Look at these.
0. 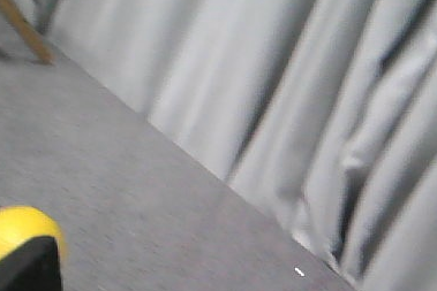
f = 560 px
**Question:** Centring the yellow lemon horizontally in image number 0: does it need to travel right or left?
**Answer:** right

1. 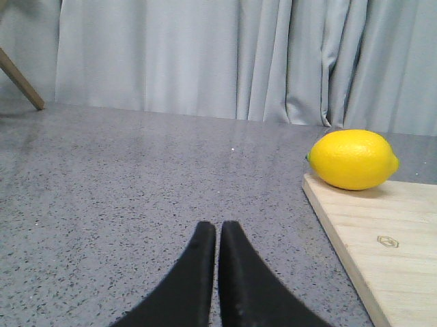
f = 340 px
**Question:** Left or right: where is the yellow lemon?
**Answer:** right

